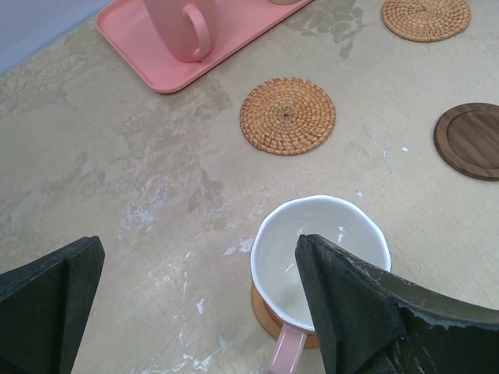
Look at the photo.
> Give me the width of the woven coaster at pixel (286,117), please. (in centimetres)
Somewhere near 10.6 centimetres.
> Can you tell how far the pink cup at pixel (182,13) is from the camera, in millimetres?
Looks like 369 millimetres.
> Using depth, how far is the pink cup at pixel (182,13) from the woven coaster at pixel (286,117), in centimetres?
Roughly 16.2 centimetres.
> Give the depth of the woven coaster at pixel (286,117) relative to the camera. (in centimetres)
Its depth is about 38.9 centimetres.
